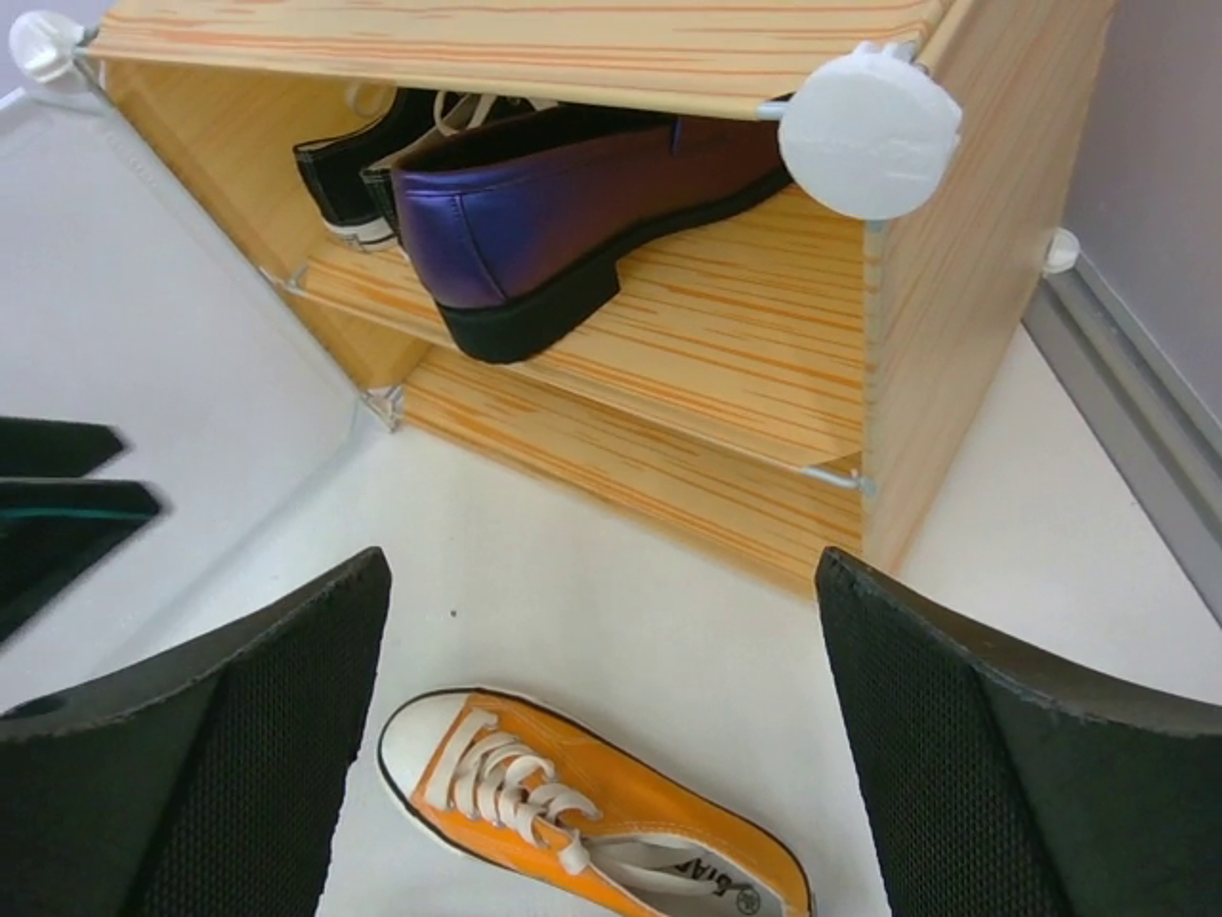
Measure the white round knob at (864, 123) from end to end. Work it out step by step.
Physical size ≈ 3.5 cm
Endpoints: (826, 64), (918, 207)
Size in the image = √((918 − 826)² + (207 − 64)²) = 170 px
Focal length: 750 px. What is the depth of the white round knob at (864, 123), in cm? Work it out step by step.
Distance = focal length × physical size ÷ size in the image = 750 × 3.5 ÷ 170 = 15.4 cm
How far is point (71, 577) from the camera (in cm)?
21.2
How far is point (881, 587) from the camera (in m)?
0.12
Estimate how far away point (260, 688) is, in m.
0.09
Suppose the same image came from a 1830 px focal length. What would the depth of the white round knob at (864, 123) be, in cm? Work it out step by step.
Distance = focal length × physical size ÷ size in the image = 1830 × 3.5 ÷ 170 = 37.7 cm
